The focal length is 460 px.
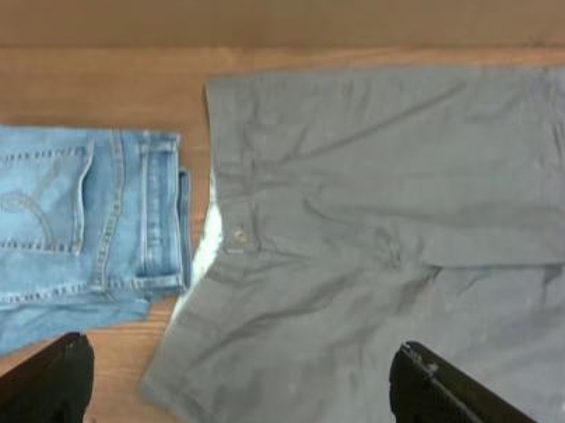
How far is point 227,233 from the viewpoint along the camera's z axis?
22.09 inches

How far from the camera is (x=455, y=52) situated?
0.664 metres

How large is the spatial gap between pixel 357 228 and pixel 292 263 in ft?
0.300

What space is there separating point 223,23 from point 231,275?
337mm

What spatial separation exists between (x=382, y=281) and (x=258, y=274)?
148mm

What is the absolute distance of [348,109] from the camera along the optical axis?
627 mm

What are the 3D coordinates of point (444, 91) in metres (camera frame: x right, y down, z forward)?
(0.222, -0.167, 0.643)

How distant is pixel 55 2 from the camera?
21.79 inches

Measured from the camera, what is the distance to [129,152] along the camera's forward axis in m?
0.527

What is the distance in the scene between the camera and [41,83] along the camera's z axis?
0.619 metres

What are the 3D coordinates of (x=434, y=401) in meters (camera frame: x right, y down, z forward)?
(0.025, 0.032, 0.079)

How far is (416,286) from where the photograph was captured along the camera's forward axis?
1.819ft

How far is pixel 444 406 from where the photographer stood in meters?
0.076

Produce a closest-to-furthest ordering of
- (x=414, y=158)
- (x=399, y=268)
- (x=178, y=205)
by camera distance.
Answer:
1. (x=178, y=205)
2. (x=399, y=268)
3. (x=414, y=158)

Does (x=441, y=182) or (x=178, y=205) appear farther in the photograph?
(x=441, y=182)

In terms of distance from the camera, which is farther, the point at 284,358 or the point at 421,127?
the point at 421,127

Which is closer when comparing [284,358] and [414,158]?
[284,358]

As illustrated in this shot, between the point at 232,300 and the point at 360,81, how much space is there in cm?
34.9

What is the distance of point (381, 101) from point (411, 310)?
282 mm

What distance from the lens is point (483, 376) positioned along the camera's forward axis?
1.726 feet

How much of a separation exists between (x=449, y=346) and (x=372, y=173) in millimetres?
224

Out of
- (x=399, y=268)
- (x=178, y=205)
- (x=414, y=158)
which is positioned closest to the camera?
(x=178, y=205)

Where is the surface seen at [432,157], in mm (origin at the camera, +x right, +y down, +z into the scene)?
(195, -72, 609)
